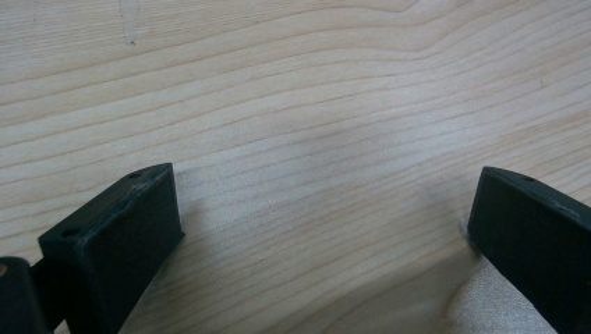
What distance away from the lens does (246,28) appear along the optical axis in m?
0.154

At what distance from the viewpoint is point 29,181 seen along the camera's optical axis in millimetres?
122

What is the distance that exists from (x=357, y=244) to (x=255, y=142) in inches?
2.49

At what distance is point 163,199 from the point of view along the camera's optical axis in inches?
3.39

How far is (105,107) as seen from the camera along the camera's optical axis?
0.442ft

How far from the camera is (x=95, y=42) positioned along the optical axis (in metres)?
0.144

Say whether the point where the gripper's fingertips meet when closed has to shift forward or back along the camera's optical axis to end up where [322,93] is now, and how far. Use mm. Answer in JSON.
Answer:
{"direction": "forward", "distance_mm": 35}

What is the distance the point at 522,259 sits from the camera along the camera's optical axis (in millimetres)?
85

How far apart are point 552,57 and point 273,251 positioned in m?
0.187

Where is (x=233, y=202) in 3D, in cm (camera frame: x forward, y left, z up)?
(12.9, 2.6, -1.5)

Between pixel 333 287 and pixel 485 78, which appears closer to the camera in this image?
pixel 333 287

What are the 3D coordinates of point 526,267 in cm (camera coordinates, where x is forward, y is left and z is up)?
(8.4, -6.5, -2.8)

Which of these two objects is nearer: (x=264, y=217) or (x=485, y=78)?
(x=264, y=217)

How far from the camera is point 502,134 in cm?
15.1

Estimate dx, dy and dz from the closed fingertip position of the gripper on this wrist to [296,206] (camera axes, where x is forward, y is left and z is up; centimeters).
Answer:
(1.9, 1.0, -1.1)

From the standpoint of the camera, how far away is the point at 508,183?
0.086 m

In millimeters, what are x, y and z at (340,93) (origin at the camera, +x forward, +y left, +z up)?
(148, -23, 36)

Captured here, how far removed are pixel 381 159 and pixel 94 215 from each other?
114mm

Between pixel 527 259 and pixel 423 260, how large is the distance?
0.163 ft

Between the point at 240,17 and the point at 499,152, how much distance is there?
0.147 meters

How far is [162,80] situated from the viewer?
141 millimetres

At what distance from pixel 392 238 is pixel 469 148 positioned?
61mm

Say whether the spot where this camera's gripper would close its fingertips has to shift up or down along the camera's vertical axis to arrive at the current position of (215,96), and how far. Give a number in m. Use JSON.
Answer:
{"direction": "up", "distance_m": 0.039}

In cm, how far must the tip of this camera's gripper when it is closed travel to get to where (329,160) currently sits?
2.8
